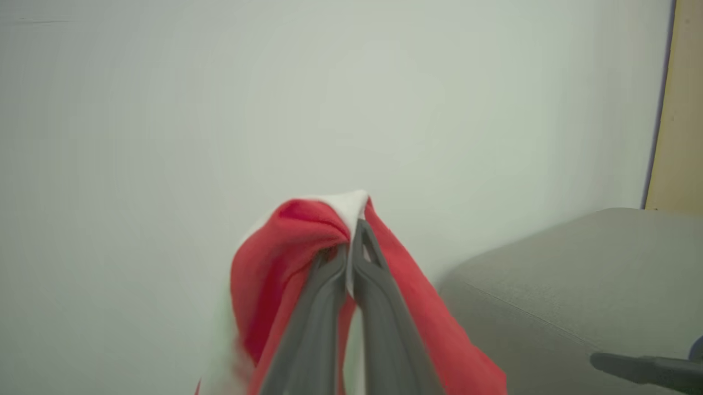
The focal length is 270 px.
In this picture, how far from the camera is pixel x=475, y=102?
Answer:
About 0.669 metres
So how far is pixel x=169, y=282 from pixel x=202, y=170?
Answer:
About 0.199 metres
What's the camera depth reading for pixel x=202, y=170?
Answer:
About 0.458 metres
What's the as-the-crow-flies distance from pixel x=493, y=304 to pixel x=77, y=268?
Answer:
About 0.754 metres
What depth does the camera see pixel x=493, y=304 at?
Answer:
About 0.582 metres
